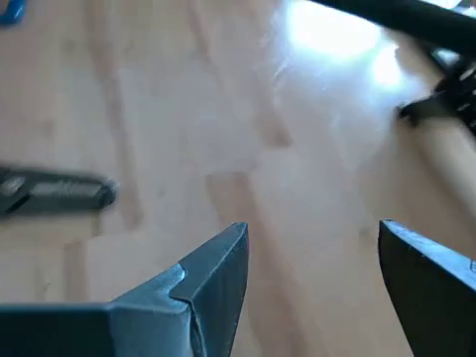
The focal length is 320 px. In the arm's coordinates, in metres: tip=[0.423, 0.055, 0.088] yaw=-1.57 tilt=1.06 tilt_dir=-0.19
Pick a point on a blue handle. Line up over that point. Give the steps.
Blue handle: at (7, 19)
Where the gripper would land: (246, 316)
Offset right in the picture ≈ -0.210 m
Offset up in the picture ≈ 0.199 m
Picture right, in the arm's axes = (cos(yaw), sin(yaw)) = (cos(-1.57), sin(-1.57)) = (0.001, -1.000)
Picture up, in the arm's axes = (-sin(yaw), cos(yaw)) = (1.000, 0.001)
Move = offset right * picture right + offset up * picture up = -0.210 * (0.001, -1.000) + 0.199 * (1.000, 0.001) = (0.199, 0.210) m
Goal = tip + move = (0.423, 0.055) + (0.199, 0.210) = (0.622, 0.265) m
Length of the move = sqrt(0.199^2 + 0.210^2) = 0.289 m
Lined up to begin with (within 0.02 m)? 0.289 >= 0.02, so no
